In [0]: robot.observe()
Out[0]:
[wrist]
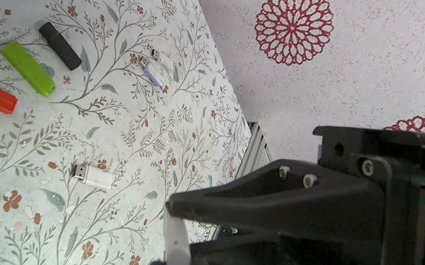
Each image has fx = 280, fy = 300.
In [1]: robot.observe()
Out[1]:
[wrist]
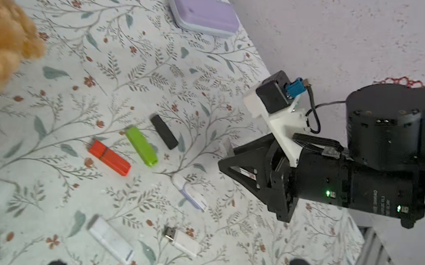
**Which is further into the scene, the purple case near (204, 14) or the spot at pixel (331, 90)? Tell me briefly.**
Farther: the spot at pixel (331, 90)

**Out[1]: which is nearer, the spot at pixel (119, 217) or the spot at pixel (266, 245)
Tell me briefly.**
Going with the spot at pixel (119, 217).

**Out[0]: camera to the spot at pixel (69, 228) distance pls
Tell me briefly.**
Estimated at 26.7 cm.

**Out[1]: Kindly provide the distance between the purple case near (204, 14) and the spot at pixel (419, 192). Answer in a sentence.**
It comes to 45.7 cm.

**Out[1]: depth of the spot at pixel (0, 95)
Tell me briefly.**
27.8 cm.

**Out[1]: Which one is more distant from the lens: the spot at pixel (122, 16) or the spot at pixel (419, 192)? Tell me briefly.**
The spot at pixel (122, 16), by depth.

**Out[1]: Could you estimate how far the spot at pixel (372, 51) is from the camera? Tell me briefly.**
Looks like 65.8 cm.

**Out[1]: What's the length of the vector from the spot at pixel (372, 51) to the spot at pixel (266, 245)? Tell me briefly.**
About 48.3 cm apart.

